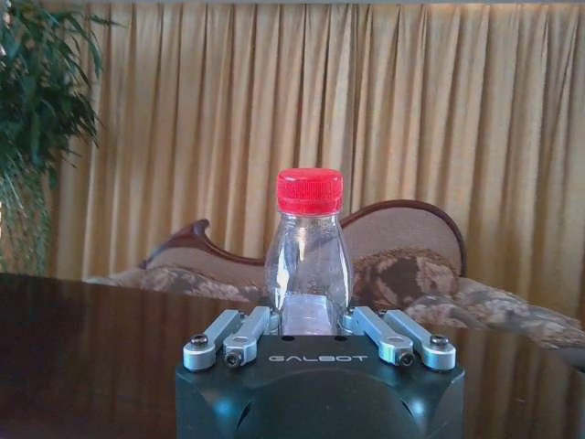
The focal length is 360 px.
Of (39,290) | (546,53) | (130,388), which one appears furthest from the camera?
(546,53)

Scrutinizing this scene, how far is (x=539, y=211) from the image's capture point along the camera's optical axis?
2217mm

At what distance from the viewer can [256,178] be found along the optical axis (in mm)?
2451

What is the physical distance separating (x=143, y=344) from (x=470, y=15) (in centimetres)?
268.8

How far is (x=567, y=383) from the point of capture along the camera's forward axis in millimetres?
456

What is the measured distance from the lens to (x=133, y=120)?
2573 millimetres

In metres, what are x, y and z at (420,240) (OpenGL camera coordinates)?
(0.637, -0.091, -1.733)

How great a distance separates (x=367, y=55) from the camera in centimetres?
235.3

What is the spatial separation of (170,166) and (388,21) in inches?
70.04

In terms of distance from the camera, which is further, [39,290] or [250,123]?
[250,123]

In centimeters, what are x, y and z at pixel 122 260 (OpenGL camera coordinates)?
(-122.2, -28.7, -262.8)

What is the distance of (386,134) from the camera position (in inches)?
93.86

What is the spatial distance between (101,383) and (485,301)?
1.331 m

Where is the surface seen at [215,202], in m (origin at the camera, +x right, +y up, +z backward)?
(-0.510, 0.131, -2.492)

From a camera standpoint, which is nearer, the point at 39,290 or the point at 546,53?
the point at 39,290

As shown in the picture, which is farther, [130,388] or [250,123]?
[250,123]

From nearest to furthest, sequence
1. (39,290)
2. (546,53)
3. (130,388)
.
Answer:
(130,388) < (39,290) < (546,53)

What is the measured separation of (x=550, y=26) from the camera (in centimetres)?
220.3

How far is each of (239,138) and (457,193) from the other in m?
1.488

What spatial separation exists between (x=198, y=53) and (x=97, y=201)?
1.302m

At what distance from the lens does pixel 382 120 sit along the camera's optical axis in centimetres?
237.1

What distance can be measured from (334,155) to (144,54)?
1.549 m

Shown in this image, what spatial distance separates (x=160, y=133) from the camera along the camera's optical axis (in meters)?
2.553
